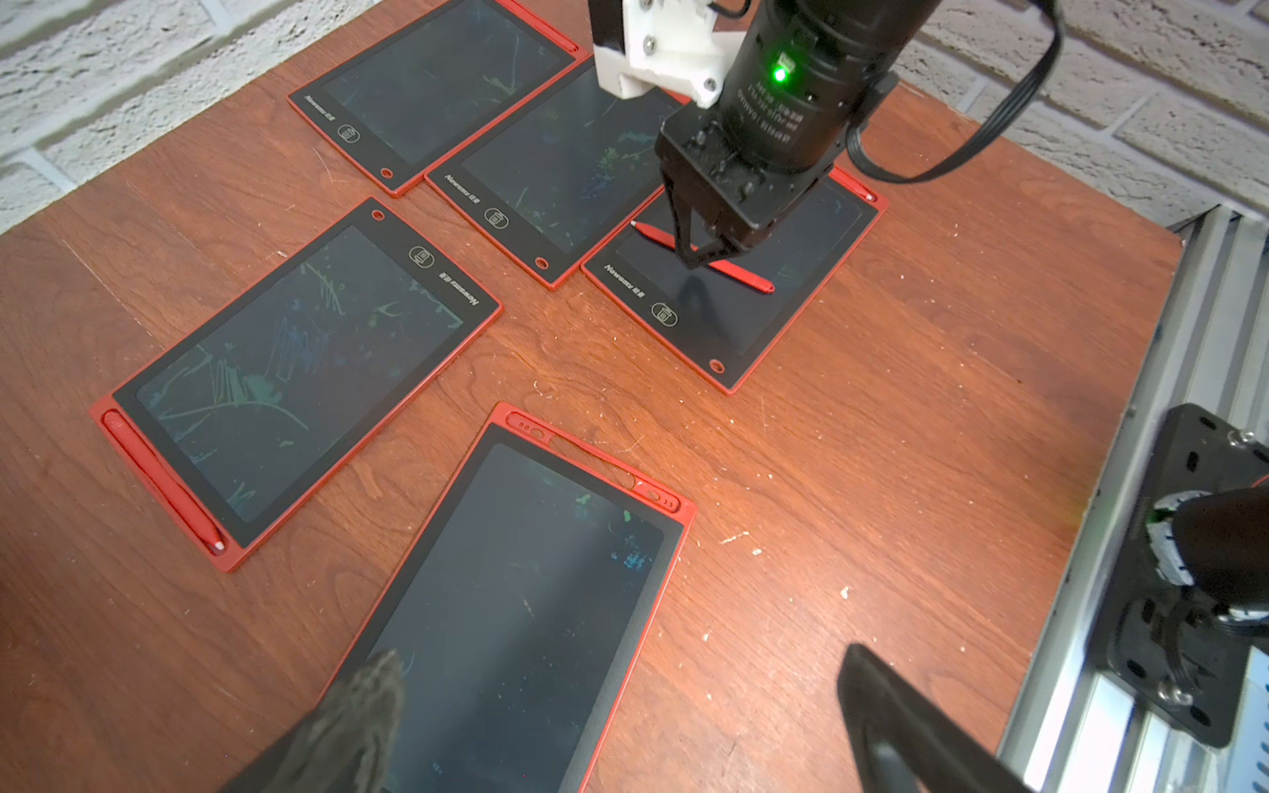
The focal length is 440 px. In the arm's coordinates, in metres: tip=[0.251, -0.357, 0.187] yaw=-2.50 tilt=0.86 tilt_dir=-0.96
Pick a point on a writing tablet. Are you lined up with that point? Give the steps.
Writing tablet: pixel (552, 177)
Where the gripper would land if lowered vertically: (617, 624)
Error right in the image: about -0.051 m
Error up in the image: about 0.301 m
Image right, in the arm's axes = (cos(yaw), sin(yaw)) = (cos(-2.50), sin(-2.50)) = (-0.801, -0.598)
Image up, in the arm's axes = (-sin(yaw), cos(yaw)) = (0.598, -0.801)
Move = error right * image right + error up * image up = -0.051 * (-0.801, -0.598) + 0.301 * (0.598, -0.801) = (0.221, -0.211) m
New position = tip + move = (0.251, -0.357) + (0.221, -0.211) = (0.472, -0.568) m
Length of the move = sqrt(0.221^2 + (-0.211)^2) = 0.306 m
Lined up (within 0.02 m)? 0.306 >= 0.02, so no
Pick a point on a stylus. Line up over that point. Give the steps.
Stylus: pixel (663, 238)
Where the gripper would land if lowered vertically: (617, 624)
Error right in the image: about 0.034 m
Error up in the image: about 0.246 m
Image right, in the arm's axes = (cos(yaw), sin(yaw)) = (cos(-2.50), sin(-2.50)) = (-0.801, -0.598)
Image up, in the arm's axes = (-sin(yaw), cos(yaw)) = (0.598, -0.801)
Move = error right * image right + error up * image up = 0.034 * (-0.801, -0.598) + 0.246 * (0.598, -0.801) = (0.120, -0.217) m
New position = tip + move = (0.251, -0.357) + (0.120, -0.217) = (0.371, -0.574) m
Length of the move = sqrt(0.120^2 + (-0.217)^2) = 0.248 m
Lined up before the move (within 0.02 m)? 0.248 >= 0.02, so no
